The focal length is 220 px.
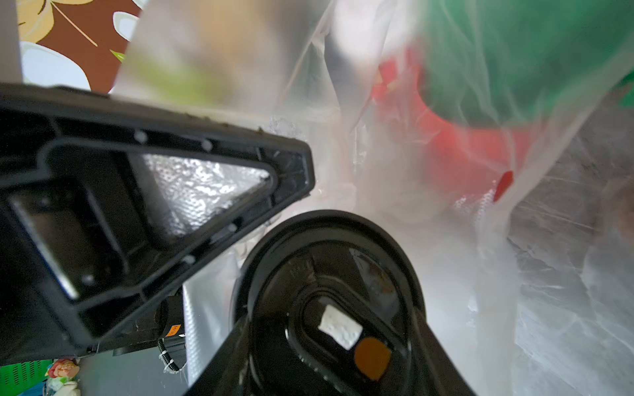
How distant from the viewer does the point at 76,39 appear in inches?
14.86

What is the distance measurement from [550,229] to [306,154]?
0.291 meters

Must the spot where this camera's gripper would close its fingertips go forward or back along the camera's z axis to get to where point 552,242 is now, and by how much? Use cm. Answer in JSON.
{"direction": "forward", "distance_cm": 12.8}

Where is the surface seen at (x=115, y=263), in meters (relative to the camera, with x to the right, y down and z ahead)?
(-0.058, 0.018, 0.064)

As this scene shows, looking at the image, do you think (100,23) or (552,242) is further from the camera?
(100,23)

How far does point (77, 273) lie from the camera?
5.8cm

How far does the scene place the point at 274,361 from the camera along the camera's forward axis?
0.289ft

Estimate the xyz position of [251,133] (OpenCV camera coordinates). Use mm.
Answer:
(-19, -18, 67)

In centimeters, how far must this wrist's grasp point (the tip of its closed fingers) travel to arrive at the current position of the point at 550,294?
25.9

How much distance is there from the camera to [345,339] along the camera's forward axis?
92mm

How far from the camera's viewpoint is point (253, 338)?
0.276 feet

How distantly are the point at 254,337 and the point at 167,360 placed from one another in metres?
0.498

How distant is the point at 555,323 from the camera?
0.208 m

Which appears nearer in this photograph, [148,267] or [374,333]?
[148,267]

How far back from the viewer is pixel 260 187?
73 millimetres

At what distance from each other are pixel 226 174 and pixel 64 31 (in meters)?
0.543

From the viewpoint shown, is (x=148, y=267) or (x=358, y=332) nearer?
(x=148, y=267)

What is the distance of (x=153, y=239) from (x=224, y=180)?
0.030m

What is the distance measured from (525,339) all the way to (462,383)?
0.248 meters

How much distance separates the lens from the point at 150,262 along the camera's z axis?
2.71 inches

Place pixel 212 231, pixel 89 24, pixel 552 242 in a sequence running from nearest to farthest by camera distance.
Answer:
pixel 212 231 → pixel 552 242 → pixel 89 24

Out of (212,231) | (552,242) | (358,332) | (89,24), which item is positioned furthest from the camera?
(89,24)

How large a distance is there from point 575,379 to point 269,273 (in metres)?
0.291

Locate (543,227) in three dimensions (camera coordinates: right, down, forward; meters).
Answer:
(0.236, 0.029, 0.230)

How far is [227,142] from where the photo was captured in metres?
0.065

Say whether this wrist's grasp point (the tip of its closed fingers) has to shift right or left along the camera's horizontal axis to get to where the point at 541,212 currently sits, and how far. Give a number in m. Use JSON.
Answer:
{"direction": "right", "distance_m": 0.237}

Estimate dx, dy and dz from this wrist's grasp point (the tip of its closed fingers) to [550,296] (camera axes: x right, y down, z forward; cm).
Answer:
(22.6, 3.9, 11.9)
